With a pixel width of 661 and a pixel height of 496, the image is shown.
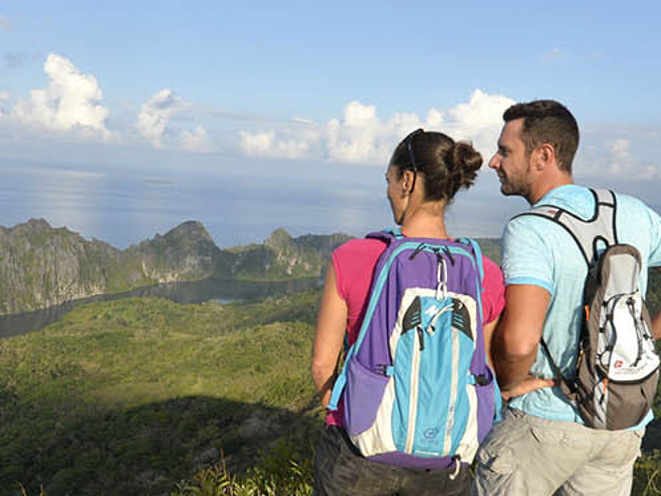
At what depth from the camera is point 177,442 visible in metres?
57.6

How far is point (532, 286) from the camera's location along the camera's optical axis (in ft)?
8.33

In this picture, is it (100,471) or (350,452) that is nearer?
(350,452)

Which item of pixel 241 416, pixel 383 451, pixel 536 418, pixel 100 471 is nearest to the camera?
pixel 383 451

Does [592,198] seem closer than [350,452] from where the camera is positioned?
No

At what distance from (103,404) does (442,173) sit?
79.6 m

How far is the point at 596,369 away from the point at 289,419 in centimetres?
5426

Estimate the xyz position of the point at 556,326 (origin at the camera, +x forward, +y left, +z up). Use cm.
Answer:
(272, -89, -35)

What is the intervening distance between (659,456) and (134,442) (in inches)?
1696

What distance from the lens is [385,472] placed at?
2314 millimetres

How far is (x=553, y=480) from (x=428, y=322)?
3.11 feet

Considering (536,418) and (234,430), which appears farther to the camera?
(234,430)

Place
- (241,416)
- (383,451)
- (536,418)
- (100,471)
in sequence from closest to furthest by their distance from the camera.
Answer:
(383,451) < (536,418) < (100,471) < (241,416)

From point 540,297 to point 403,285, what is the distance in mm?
587

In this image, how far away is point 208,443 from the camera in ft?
183

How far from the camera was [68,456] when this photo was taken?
57.2 metres

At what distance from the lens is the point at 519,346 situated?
248 centimetres

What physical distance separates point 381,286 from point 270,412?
61040 millimetres

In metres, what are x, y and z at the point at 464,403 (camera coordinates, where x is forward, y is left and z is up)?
(2.35, -0.46, -0.58)

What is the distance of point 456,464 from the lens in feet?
7.81

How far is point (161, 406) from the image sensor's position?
231 feet

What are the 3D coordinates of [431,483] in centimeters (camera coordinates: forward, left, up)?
(238, -35, -89)

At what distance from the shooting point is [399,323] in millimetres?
2304
